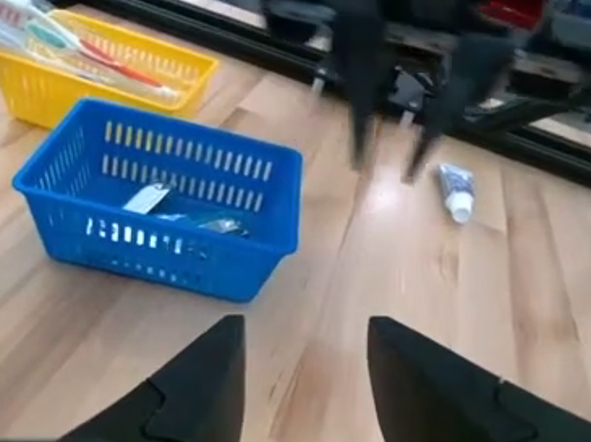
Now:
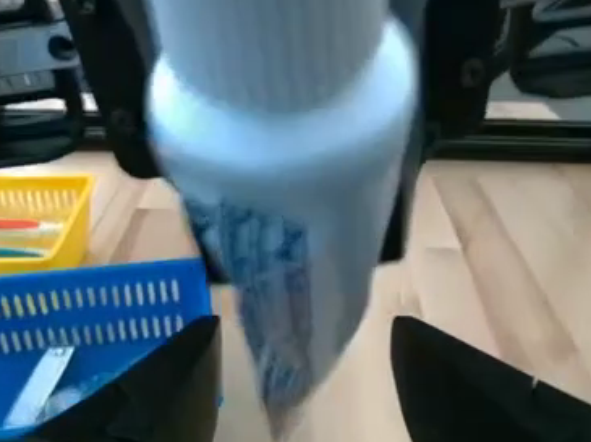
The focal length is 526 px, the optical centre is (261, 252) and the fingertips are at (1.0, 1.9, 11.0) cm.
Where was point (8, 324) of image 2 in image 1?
[124, 151]
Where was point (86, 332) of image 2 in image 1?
[182, 181]
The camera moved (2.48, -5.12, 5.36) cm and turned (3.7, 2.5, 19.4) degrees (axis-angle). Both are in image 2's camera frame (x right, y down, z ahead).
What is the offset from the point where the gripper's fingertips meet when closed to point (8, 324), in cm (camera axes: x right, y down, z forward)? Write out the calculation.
In image 1: (124, 151)
Lens distortion: small
Corrected for the turn = (124, 151) rotated by (-3.7, -2.5, -19.4) degrees = (80, 239)
Disparity in y = 239 - 324 = -85 px
Pixels from centre = 239 - 252 = -13 px
Depth = (focal length · move down - pixels from centre · move ahead) / disparity = (526 · (-5.12) - (-13) · 5.36) / (-85) = (-2693.12 - (-69.68)) / (-85) = -2623.44 / (-85) = 30.9 cm
Right of the camera = (x - centre x) · depth / focal length = (8 - 261) · 30.9 / 526 = -14.9 cm
Down from the camera = (y - centre y) · depth / focal length = (324 - 252) · 30.9 / 526 = 4.2 cm
Offset = (right, down, depth) - fingertips = (-14.9, 4.2, 30.9) - (1.0, 1.9, 11.0) = (-15.9, 2.3, 19.9) cm
If I closed now, would that point be between the fingertips? no
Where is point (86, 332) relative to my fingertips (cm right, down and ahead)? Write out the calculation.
In image 1: (182, 181)
Lens distortion: small
Corrected for the turn = (182, 181) rotated by (-3.7, -2.5, -19.4) degrees = (146, 248)
Disparity in y = 248 - 332 = -84 px
Pixels from centre = 248 - 252 = -4 px
Depth = (focal length · move down - pixels from centre · move ahead) / disparity = (526 · (-5.12) - (-4) · 5.36) / (-84) = (-2693.12 - (-21.44)) / (-84) = -2671.68 / (-84) = 31.8 cm
Right of the camera = (x - centre x) · depth / focal length = (86 - 261) · 31.8 / 526 = -10.6 cm
Down from the camera = (y - centre y) · depth / focal length = (332 - 252) · 31.8 / 526 = 4.8 cm
Offset = (right, down, depth) - fingertips = (-10.6, 4.8, 31.8) - (1.0, 1.9, 11.0) = (-11.6, 2.9, 20.8) cm
If I closed now, would that point be between the fingertips? no
